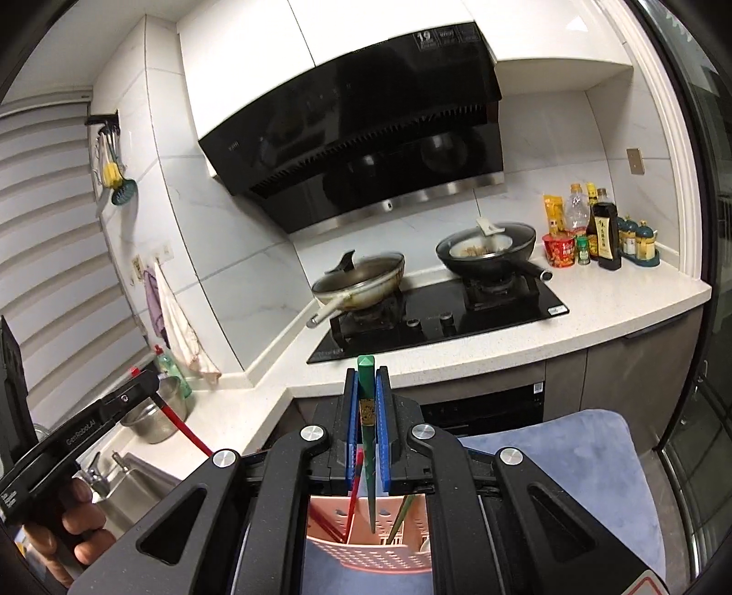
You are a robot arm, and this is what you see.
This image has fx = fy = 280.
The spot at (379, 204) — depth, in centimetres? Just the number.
99.3
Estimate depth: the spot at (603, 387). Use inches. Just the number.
21.6
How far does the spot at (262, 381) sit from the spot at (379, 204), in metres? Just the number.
0.728
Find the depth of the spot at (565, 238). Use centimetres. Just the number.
78.9
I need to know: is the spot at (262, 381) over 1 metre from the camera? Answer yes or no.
no
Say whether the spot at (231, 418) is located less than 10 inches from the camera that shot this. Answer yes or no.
no
